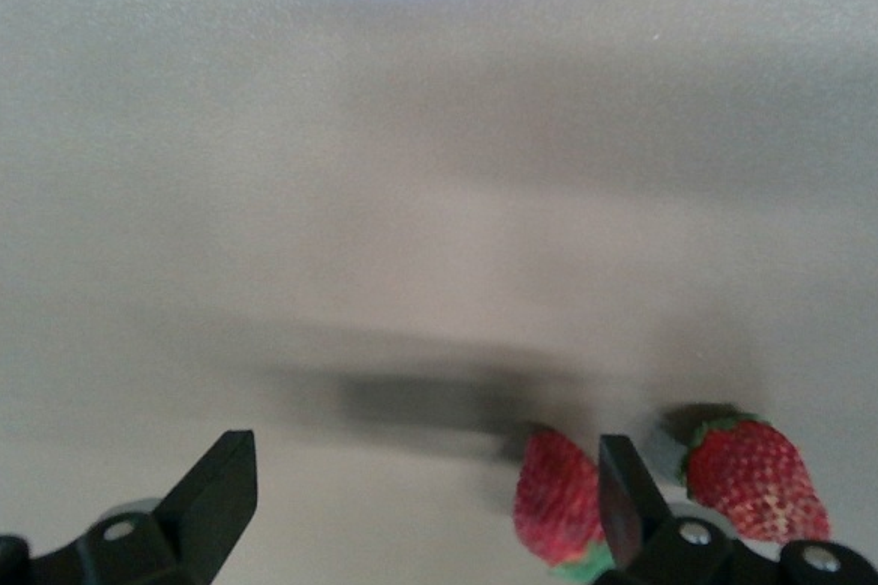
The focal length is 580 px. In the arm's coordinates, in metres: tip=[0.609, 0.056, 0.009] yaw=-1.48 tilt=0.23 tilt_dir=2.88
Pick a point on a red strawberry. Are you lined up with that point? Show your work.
Red strawberry: at (743, 469)
Spot straight below the gripper: (438, 420)
Offset right in the picture ≈ 0.081 m
Offset up in the picture ≈ 0.005 m (as if seen from straight overhead; perspective puts the point's pixel below the landing spot)
Picture right, in the arm's axes = (cos(yaw), sin(yaw)) = (cos(-1.48), sin(-1.48)) = (0.091, -0.996)
Picture up, in the arm's axes = (-sin(yaw), cos(yaw)) = (0.996, 0.091)
Move = offset right × picture right + offset up × picture up = 0.081 × (0.091, -0.996) + 0.005 × (0.996, 0.091) = (0.012, -0.080) m
New position = tip + move = (0.609, 0.056) + (0.012, -0.080) = (0.621, -0.024) m
Distance to move = √(0.012² + (-0.080)²) = 0.081 m
Lined up (within 0.02 m)? 0.081 ≥ 0.02, so no
